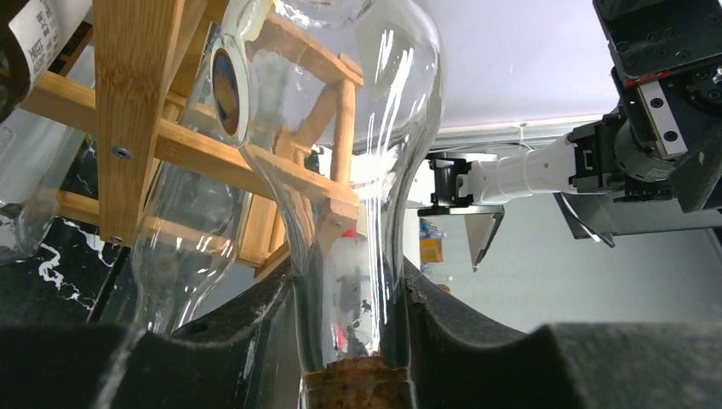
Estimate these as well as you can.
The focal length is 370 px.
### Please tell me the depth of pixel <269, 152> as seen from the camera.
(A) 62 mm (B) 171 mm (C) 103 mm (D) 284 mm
C

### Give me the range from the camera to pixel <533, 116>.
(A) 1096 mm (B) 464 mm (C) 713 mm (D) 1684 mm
C

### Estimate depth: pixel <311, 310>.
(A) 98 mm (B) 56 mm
A

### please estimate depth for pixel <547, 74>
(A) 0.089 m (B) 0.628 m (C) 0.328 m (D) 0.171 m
B

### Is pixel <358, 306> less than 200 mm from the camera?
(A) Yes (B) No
A

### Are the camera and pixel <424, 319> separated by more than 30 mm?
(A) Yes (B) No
A

